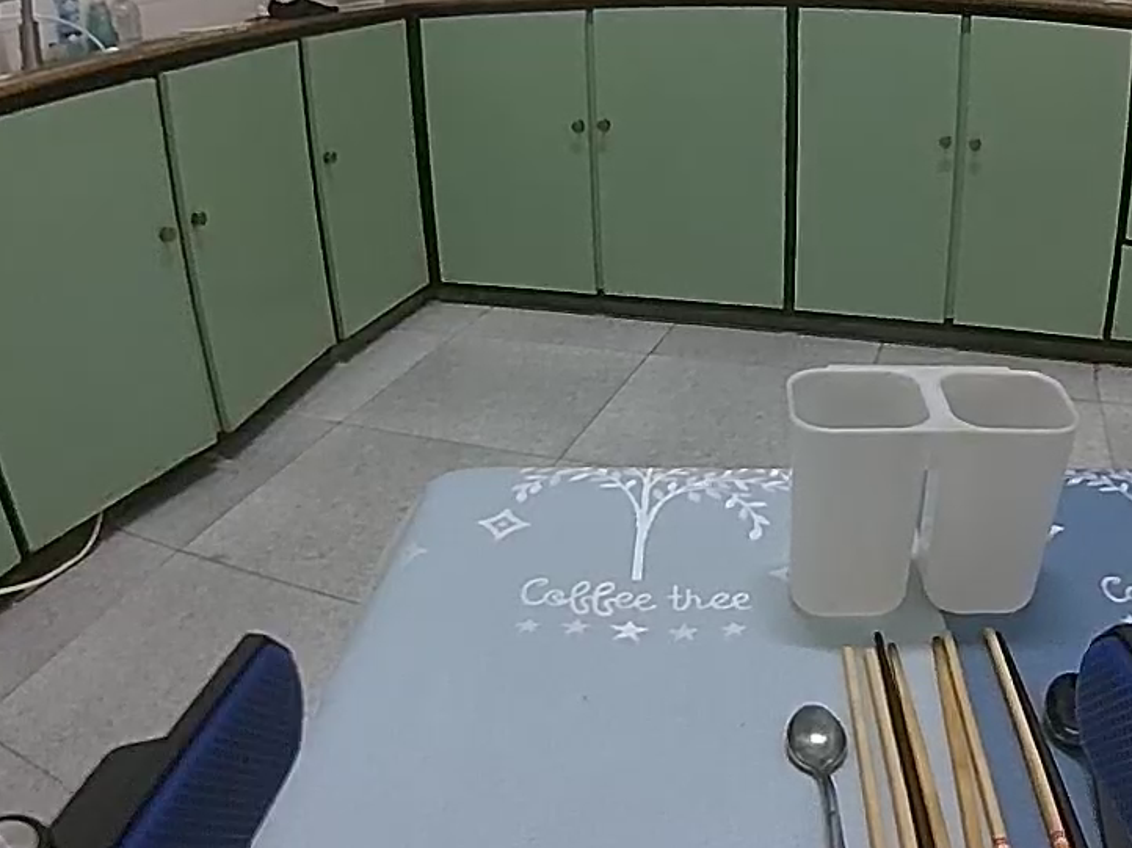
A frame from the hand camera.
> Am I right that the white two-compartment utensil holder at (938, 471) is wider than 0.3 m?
No.
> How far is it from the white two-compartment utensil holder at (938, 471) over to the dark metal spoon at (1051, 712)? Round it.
0.14 m.
